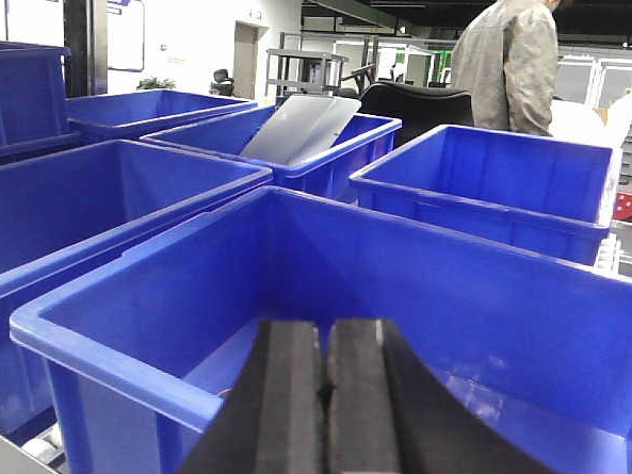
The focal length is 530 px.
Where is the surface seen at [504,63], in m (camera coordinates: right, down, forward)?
(0.618, -0.570, 1.711)

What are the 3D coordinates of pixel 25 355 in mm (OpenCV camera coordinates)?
(-257, 104, 477)

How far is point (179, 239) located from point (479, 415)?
35.2 centimetres

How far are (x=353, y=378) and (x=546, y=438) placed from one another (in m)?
0.52

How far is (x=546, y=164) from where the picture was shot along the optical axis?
40.47 inches

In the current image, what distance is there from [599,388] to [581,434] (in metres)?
0.05

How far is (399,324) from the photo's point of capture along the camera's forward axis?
0.62 metres

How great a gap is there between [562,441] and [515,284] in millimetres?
156

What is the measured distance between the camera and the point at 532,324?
1.776ft

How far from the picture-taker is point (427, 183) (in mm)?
1039

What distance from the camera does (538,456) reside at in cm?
50.9

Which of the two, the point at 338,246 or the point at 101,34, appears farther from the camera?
the point at 101,34

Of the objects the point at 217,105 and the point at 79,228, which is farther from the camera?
the point at 217,105

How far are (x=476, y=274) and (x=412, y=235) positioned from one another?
79mm

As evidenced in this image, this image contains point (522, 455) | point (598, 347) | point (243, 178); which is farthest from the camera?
point (243, 178)

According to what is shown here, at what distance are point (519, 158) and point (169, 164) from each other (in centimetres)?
67.3

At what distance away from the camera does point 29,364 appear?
0.48 meters

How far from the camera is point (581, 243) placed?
61.4 centimetres

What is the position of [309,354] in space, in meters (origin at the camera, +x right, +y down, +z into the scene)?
(-0.001, 0.022, 0.101)

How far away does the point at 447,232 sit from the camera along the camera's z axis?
0.56m

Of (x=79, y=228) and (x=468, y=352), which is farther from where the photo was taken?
(x=79, y=228)

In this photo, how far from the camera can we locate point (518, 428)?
542mm

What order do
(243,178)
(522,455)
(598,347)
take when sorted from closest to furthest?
1. (522,455)
2. (598,347)
3. (243,178)
